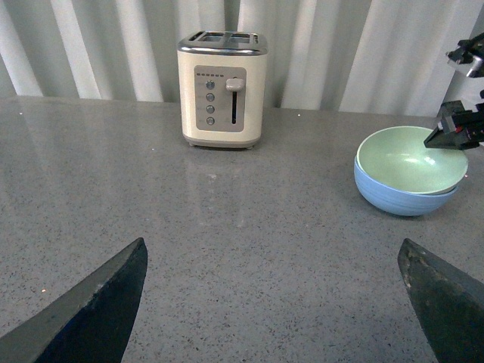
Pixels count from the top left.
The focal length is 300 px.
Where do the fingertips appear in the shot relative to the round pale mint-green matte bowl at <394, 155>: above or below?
In the shot, the fingertips are below the round pale mint-green matte bowl at <394, 155>.
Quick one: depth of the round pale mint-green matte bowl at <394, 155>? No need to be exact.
Somewhere near 18 inches.
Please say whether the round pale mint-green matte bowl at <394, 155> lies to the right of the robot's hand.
yes
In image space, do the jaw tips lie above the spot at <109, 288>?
Yes.
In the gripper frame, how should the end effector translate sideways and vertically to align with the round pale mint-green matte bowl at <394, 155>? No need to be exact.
Move the gripper 9 inches to the right and 5 inches down.
